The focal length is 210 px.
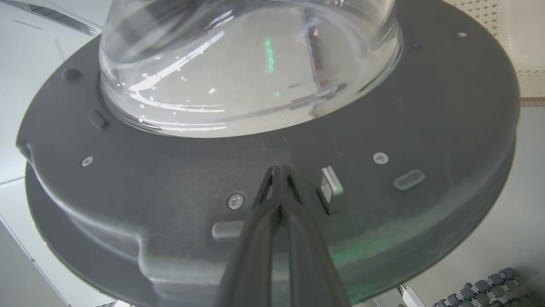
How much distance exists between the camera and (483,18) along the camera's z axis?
0.920 feet

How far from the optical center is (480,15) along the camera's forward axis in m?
0.277
